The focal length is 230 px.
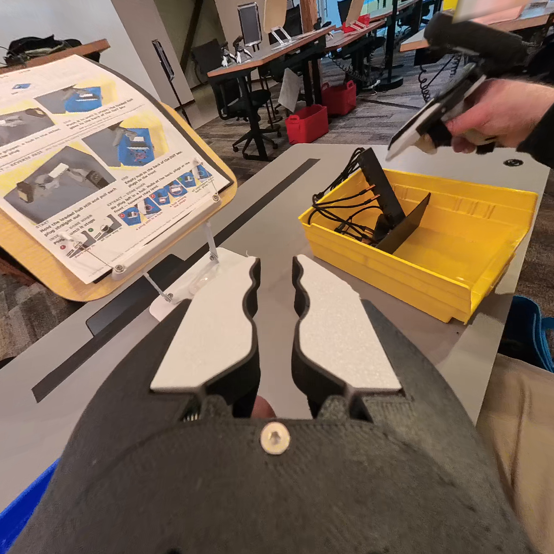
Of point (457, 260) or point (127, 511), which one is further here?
point (457, 260)

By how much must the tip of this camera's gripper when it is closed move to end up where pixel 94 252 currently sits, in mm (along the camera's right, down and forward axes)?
(-265, -25, 194)

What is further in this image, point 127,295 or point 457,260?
point 127,295

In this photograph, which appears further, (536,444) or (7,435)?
(7,435)

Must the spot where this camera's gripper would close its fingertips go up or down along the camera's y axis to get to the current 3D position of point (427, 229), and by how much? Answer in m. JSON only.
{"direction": "up", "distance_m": 0.086}

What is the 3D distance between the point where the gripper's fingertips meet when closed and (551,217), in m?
1.87

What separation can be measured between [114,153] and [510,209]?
0.63 m

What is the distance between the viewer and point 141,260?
13.83 inches

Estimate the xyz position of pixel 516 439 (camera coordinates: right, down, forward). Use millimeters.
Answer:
(279, 189, 270)

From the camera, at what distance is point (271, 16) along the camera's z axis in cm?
205.3

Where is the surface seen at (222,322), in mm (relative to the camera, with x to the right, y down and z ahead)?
(-19, 16, 83)

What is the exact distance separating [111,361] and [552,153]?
0.77m

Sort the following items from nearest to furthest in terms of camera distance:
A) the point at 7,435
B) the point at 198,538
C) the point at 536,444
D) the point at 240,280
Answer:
the point at 198,538 < the point at 240,280 < the point at 536,444 < the point at 7,435

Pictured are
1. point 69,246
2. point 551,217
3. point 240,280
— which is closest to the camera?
point 240,280

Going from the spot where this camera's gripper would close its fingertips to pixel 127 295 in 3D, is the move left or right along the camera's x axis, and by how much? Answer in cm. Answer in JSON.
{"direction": "left", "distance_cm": 37.2}

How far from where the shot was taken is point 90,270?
1.076ft

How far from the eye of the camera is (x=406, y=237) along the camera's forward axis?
1.514 ft

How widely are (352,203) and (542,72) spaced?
79.41 inches

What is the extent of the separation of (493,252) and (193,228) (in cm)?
52.1

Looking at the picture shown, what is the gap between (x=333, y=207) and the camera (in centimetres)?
46.8

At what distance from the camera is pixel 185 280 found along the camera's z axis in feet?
1.80

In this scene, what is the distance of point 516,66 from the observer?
303 mm

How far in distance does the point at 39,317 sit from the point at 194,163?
86.30 inches

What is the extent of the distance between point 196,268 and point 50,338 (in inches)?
14.57

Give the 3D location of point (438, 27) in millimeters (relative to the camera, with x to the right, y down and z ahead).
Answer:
(208, -322, 301)

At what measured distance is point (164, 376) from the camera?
0.214 ft

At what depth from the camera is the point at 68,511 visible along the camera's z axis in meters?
0.04
